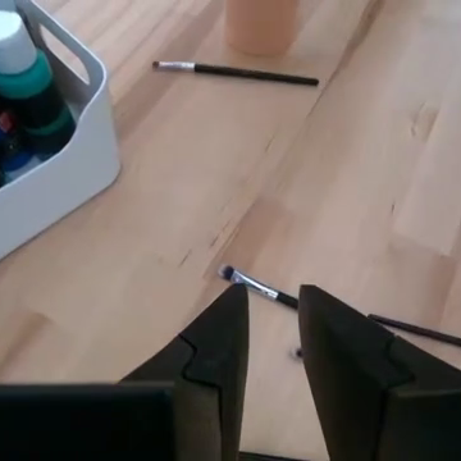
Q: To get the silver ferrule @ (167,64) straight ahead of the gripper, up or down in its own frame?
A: up
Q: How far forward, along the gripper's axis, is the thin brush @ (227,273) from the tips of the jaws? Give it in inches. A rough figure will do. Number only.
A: 6
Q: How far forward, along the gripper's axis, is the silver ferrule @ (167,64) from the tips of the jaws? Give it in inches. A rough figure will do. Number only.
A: 11
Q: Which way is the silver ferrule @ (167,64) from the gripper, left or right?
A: left
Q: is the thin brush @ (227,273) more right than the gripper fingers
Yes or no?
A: No
